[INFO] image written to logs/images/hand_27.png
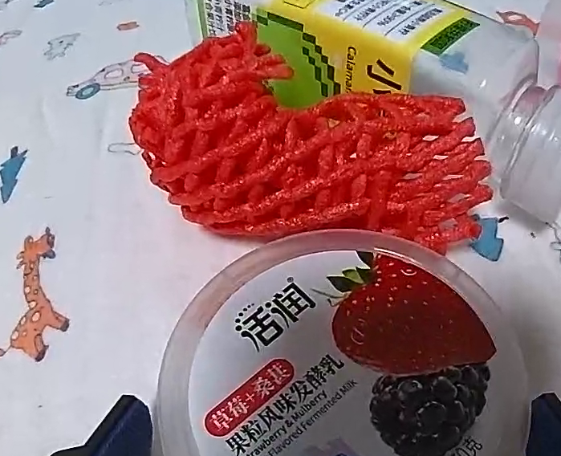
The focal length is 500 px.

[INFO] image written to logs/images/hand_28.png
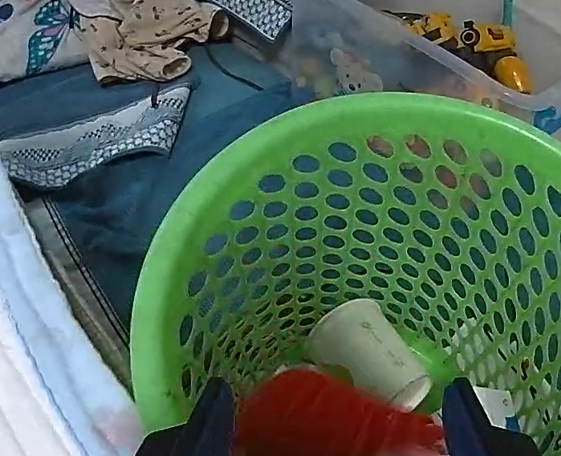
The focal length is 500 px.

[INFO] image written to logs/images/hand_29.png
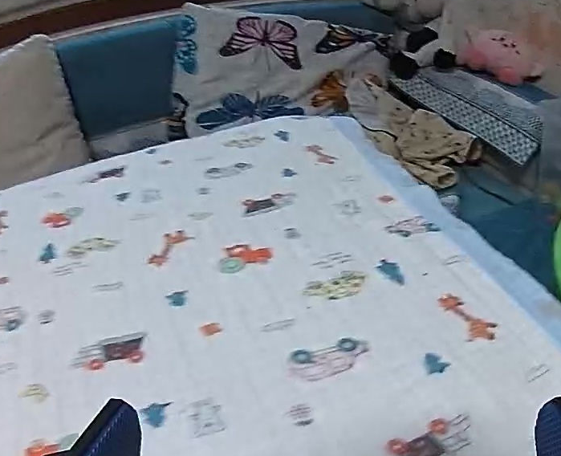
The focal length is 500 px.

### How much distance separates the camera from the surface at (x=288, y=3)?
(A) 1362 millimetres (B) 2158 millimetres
(A)

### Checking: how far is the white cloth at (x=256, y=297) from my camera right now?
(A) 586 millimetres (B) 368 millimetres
(B)

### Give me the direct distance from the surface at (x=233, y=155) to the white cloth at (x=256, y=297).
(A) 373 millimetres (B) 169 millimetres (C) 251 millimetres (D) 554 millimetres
(C)

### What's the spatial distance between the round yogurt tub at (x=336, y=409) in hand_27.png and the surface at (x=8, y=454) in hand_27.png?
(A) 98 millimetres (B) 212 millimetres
(A)

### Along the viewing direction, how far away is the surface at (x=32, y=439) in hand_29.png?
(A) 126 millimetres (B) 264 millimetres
(B)

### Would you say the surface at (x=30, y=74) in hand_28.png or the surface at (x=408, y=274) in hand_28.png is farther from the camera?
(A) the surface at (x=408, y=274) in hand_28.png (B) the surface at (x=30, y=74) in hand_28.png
(B)

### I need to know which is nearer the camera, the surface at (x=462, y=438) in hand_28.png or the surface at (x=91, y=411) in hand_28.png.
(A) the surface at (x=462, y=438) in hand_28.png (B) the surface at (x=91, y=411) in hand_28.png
(A)

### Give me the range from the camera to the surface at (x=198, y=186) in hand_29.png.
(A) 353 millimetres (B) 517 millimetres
(B)

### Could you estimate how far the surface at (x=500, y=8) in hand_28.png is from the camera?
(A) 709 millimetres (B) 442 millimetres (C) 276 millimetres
(A)

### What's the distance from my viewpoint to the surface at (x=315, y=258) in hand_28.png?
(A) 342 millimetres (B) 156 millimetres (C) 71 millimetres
(A)

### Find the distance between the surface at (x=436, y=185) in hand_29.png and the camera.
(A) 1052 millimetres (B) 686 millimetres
(A)

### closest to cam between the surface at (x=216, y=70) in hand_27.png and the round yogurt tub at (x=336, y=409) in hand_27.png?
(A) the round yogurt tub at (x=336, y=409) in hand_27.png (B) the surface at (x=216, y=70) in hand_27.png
(A)

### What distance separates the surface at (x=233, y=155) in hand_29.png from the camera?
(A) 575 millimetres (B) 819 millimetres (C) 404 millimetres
(A)

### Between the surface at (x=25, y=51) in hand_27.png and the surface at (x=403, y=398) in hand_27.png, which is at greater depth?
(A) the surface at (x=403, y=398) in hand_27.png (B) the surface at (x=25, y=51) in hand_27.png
(B)

